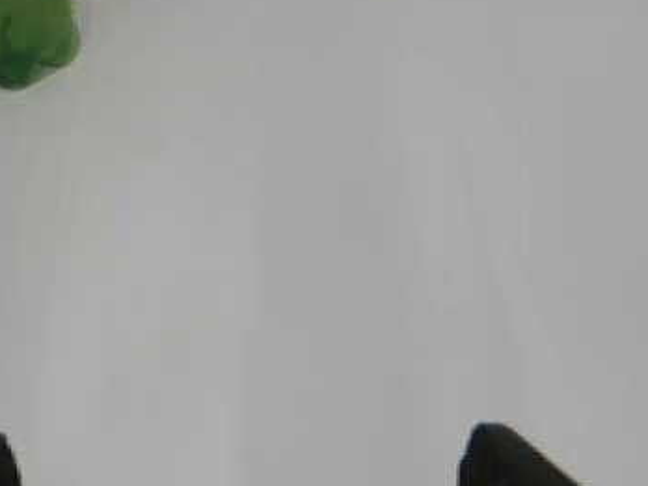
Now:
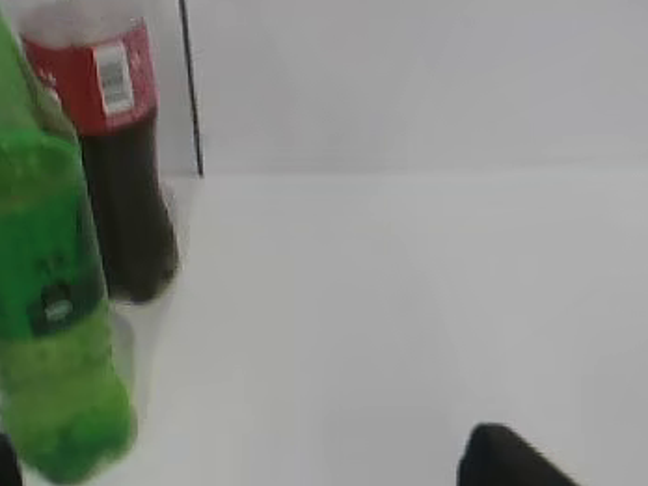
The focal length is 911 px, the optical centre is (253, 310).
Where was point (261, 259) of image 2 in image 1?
out of view
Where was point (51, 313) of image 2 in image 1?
out of view
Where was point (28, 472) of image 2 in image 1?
out of view
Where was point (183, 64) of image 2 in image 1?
out of view
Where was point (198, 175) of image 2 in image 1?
out of view
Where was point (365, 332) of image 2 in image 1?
out of view
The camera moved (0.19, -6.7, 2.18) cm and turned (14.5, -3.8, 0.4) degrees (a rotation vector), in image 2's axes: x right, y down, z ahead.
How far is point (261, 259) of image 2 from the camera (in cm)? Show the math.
In image 1: out of view, so can't triangulate
Depth ≈ 53.2 cm
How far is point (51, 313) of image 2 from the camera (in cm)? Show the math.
In image 1: out of view, so can't triangulate
Depth ≈ 32.6 cm
